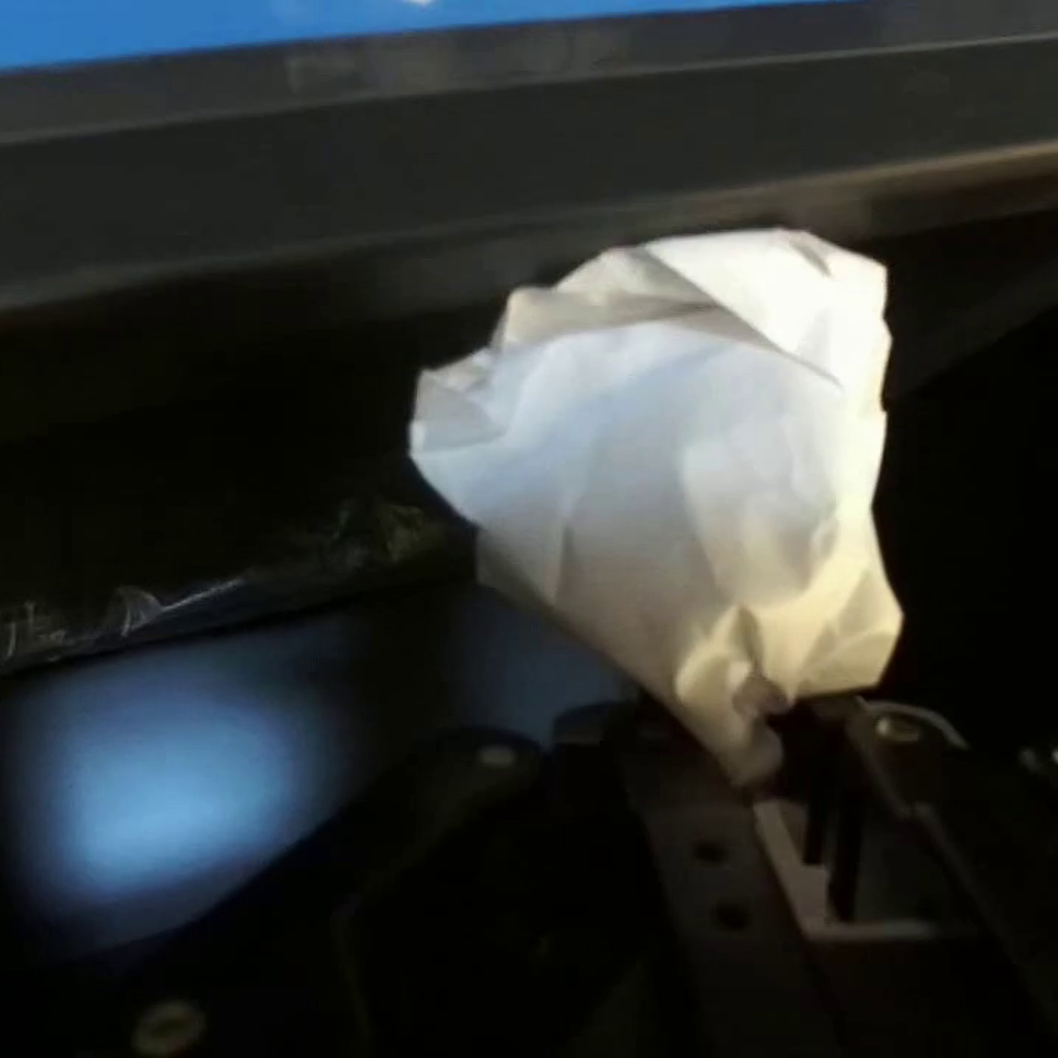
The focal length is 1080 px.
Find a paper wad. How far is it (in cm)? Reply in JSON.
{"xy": [673, 456], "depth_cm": 12.9}
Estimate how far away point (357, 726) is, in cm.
57.0
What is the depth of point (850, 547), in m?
0.13
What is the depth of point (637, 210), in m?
0.12
